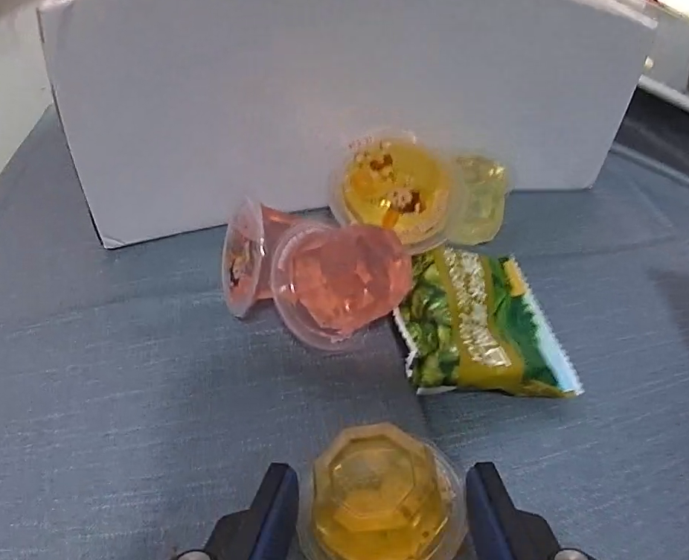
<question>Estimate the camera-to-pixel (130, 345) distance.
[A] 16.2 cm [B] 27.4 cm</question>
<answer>[A] 16.2 cm</answer>
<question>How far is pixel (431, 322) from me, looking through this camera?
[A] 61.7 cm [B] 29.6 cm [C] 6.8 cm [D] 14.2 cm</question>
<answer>[D] 14.2 cm</answer>
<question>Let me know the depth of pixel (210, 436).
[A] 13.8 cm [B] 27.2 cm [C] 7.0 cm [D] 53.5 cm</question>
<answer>[A] 13.8 cm</answer>
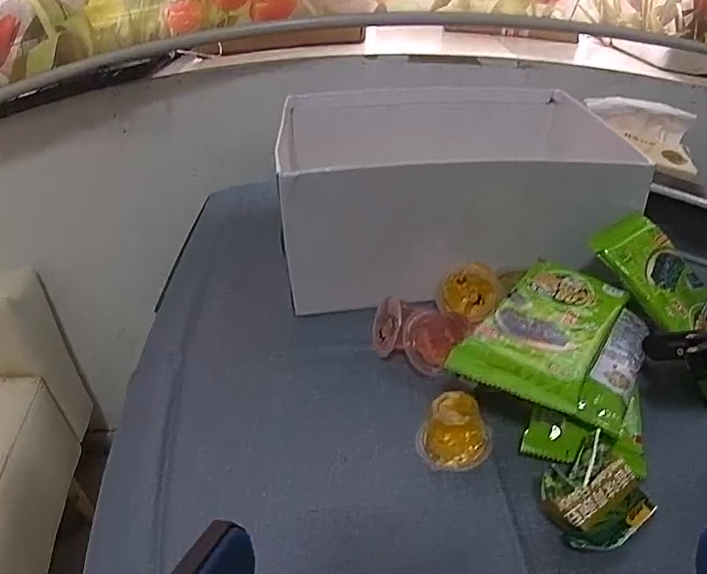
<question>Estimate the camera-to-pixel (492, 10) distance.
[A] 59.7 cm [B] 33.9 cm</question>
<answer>[A] 59.7 cm</answer>
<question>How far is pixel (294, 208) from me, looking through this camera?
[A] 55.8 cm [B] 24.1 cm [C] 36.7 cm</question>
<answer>[C] 36.7 cm</answer>
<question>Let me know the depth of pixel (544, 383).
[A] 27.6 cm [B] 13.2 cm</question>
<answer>[A] 27.6 cm</answer>
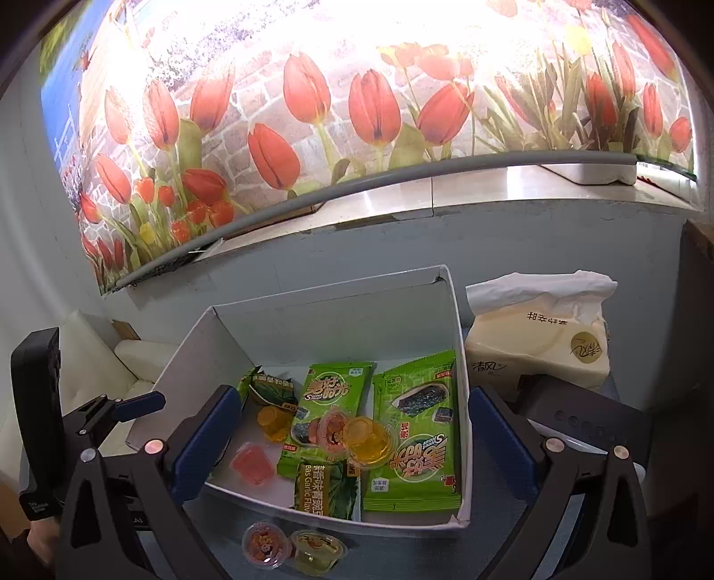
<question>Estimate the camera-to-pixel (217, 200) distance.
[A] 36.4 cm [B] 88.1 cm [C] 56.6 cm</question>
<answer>[A] 36.4 cm</answer>
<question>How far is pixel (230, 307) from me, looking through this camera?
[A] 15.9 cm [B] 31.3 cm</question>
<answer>[B] 31.3 cm</answer>
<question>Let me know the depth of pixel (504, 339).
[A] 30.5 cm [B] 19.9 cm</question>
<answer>[B] 19.9 cm</answer>
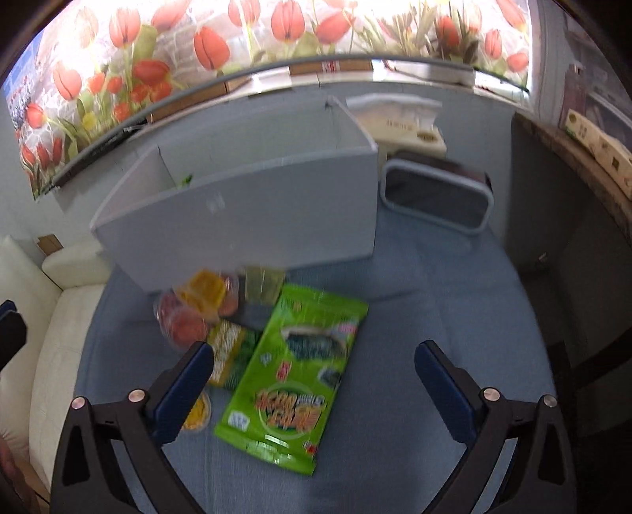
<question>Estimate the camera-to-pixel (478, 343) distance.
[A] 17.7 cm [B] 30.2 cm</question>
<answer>[A] 17.7 cm</answer>
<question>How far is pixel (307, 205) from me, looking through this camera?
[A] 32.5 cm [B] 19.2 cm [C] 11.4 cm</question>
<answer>[B] 19.2 cm</answer>
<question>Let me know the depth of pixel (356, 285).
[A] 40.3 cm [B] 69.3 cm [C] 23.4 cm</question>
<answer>[C] 23.4 cm</answer>
